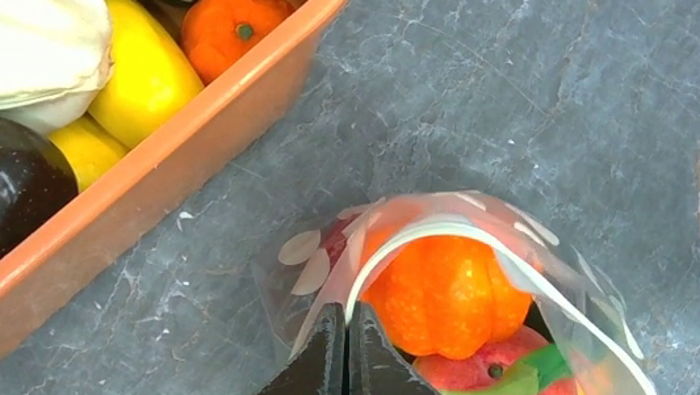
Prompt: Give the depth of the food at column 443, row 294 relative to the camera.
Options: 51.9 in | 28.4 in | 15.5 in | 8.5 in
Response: 8.5 in

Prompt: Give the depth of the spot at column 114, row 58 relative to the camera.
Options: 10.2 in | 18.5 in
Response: 10.2 in

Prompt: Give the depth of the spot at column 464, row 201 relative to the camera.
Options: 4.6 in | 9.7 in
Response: 9.7 in

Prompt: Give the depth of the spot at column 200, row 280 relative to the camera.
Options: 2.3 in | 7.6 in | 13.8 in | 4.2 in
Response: 13.8 in

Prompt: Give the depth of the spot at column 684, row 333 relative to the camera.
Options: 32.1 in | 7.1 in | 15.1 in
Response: 15.1 in

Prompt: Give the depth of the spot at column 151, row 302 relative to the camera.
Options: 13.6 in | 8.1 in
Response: 13.6 in

